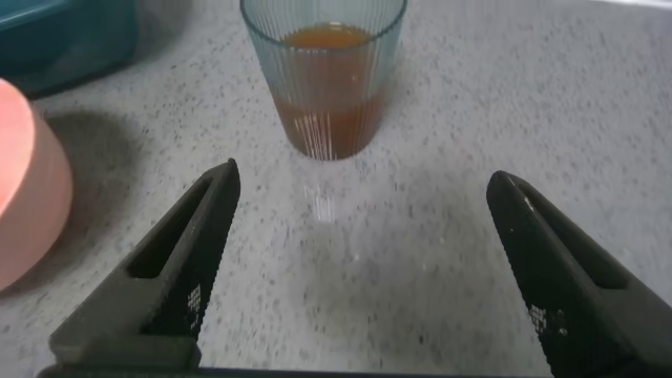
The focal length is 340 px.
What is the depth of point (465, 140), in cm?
25.7
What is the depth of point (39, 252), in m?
0.197
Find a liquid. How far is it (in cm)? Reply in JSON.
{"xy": [330, 109], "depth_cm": 19.2}
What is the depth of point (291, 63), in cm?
16.3
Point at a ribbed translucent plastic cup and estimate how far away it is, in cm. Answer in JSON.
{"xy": [334, 25], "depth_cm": 22.0}
